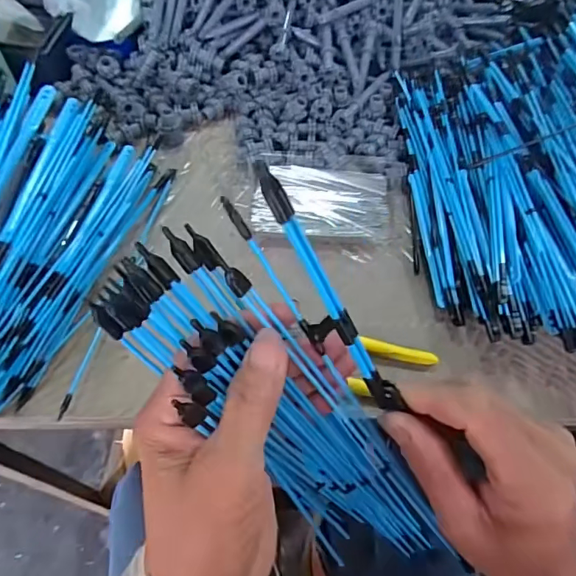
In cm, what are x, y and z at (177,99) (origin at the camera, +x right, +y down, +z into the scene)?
(-12.2, -20.7, 51.7)

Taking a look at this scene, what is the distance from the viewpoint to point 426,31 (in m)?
0.521

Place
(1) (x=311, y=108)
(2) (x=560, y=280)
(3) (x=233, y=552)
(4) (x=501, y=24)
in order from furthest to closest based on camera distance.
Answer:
(4) (x=501, y=24)
(1) (x=311, y=108)
(2) (x=560, y=280)
(3) (x=233, y=552)

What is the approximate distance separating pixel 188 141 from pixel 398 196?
23.0cm

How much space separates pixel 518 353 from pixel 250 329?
0.899 feet

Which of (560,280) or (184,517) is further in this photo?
(560,280)

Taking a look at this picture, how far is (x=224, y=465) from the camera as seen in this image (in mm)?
176

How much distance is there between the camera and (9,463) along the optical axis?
1.791 ft

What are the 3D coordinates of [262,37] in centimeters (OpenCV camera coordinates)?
(-3.0, -29.2, 54.9)

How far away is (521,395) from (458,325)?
7.0 cm

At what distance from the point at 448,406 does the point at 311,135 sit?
37.0 cm

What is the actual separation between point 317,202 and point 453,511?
31.2 cm

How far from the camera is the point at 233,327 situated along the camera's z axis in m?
0.198

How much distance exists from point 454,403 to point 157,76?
19.14 inches

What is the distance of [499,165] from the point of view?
15.93 inches

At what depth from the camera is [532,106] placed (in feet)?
1.370

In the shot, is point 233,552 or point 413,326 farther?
point 413,326

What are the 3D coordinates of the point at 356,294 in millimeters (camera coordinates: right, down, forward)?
(61, 6, 416)

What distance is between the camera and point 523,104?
0.423 metres

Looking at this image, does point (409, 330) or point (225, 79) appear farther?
point (225, 79)

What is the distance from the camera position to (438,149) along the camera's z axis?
17.53 inches

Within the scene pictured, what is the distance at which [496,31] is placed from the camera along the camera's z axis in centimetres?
55.6

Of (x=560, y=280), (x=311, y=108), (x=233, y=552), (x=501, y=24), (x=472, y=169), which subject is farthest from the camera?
(x=501, y=24)
